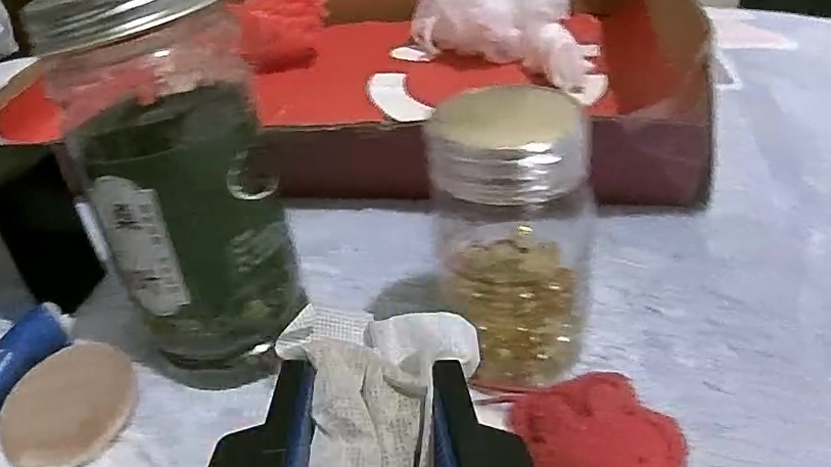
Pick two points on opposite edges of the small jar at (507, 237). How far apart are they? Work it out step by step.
True size ≈ 4.0 cm
Edges: (437, 245), (593, 229)
Size in the image = sqrt((593 - 437)^2 + (245 - 229)^2) = 157 px
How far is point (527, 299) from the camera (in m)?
0.156
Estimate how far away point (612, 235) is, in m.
0.220
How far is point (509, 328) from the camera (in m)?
0.162
